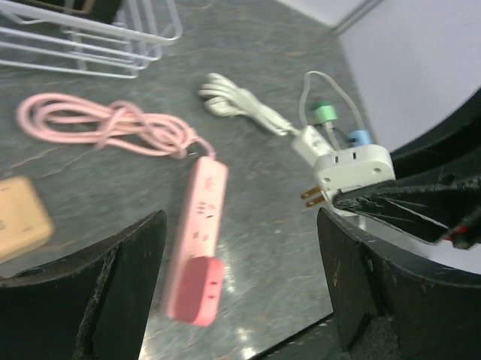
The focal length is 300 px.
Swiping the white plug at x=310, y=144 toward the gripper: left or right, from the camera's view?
left

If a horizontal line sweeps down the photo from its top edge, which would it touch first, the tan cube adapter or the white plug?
the white plug

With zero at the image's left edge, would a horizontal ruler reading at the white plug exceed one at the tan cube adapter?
yes

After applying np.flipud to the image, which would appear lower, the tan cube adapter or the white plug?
the white plug

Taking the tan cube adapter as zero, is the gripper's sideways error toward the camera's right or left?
right

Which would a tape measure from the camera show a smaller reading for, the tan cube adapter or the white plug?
the tan cube adapter

